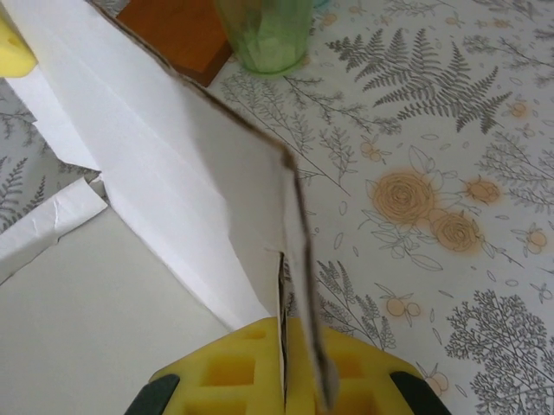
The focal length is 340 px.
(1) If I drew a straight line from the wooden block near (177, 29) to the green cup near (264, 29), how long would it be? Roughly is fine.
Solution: The distance is about 110mm.
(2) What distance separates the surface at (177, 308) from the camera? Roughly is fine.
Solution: Roughly 223mm.
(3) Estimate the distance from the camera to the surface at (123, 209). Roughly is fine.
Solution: 245mm.
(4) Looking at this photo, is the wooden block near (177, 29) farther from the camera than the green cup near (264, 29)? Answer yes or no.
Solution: Yes.
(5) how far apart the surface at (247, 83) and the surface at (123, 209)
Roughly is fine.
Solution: Estimated: 150mm.
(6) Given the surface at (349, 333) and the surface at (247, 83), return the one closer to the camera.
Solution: Closer: the surface at (349, 333)
